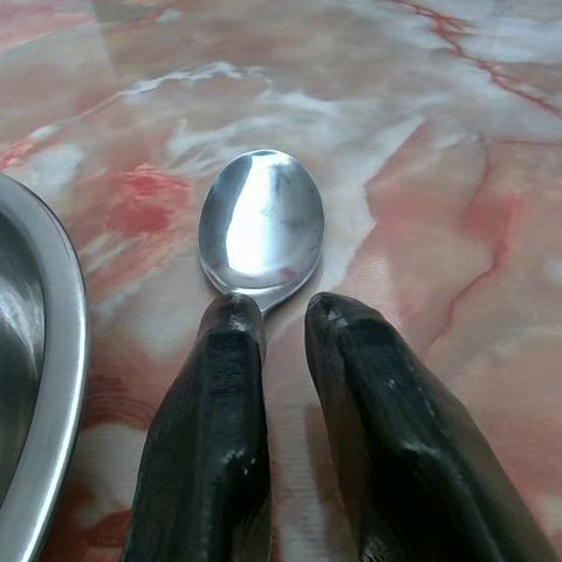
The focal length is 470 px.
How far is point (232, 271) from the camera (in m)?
0.14
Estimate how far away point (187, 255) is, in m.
0.16
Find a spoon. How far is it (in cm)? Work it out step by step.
Pixel: (261, 225)
Endpoints: (205, 198), (321, 257)
Size in the image = √((321 − 205)² + (257 − 198)²) = 130 px
Actual size ≈ 4.4 cm
Distance from the camera = focal length × actual size ÷ size in the image = 470 × 4.4 ÷ 130 = 15.9 cm
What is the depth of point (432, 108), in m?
0.20
